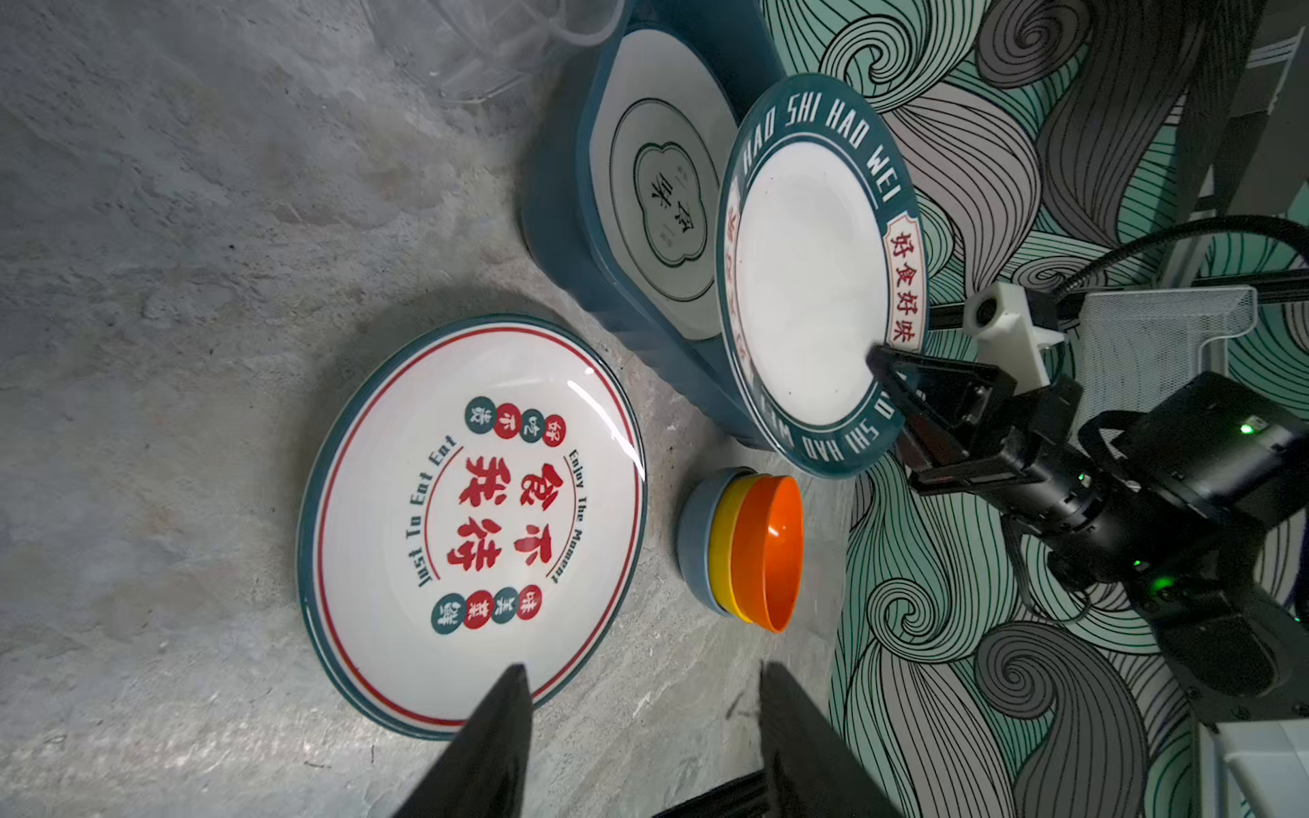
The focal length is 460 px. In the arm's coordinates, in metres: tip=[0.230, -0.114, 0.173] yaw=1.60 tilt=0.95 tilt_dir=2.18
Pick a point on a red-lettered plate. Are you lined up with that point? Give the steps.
Red-lettered plate: pixel (474, 509)
Spot straight below the gripper: (362, 551)
Offset right in the image: about 0.057 m
Offset up in the image: about 0.006 m
Image right, in the arm's axes = (cos(yaw), sin(yaw)) = (cos(1.60), sin(1.60)) = (-0.029, 1.000)
Image up, in the arm's axes = (-sin(yaw), cos(yaw)) = (-1.000, -0.029)
Move = offset right * image right + offset up * image up = 0.057 * (-0.029, 1.000) + 0.006 * (-1.000, -0.029) = (-0.008, 0.057) m
New position = tip + move = (0.230, -0.114) + (-0.008, 0.057) = (0.222, -0.057) m
Length of the move = sqrt((-0.008)^2 + 0.057^2) = 0.058 m
Lined up (within 0.02 m)? 0.058 >= 0.02, so no
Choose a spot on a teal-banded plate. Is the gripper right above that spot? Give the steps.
Teal-banded plate: pixel (820, 240)
Spot straight below the gripper: (362, 551)
Offset right in the image: about 0.196 m
Offset up in the image: about 0.147 m
Image right, in the arm's axes = (cos(yaw), sin(yaw)) = (cos(1.60), sin(1.60)) = (-0.029, 1.000)
Image up, in the arm's axes = (-sin(yaw), cos(yaw)) = (-1.000, -0.029)
Move = offset right * image right + offset up * image up = 0.196 * (-0.029, 1.000) + 0.147 * (-1.000, -0.029) = (-0.153, 0.192) m
New position = tip + move = (0.230, -0.114) + (-0.153, 0.192) = (0.077, 0.078) m
Length of the move = sqrt((-0.153)^2 + 0.192^2) = 0.246 m
Lined up (within 0.02 m)? 0.246 >= 0.02, so no
